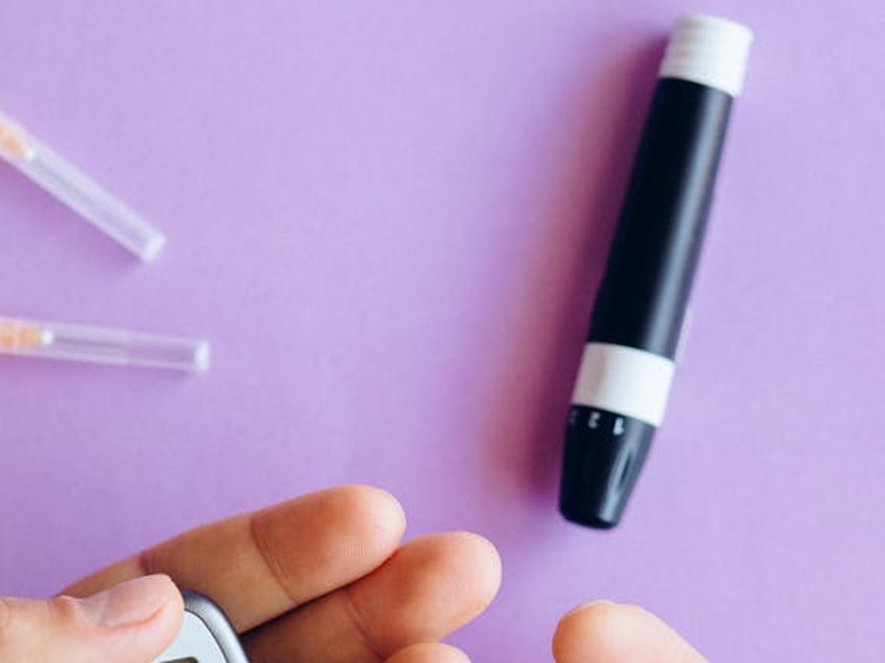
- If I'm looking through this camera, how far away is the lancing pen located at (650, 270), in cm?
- Roughly 55.1 cm from the viewpoint.
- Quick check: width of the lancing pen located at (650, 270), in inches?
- About 0.7 in across.
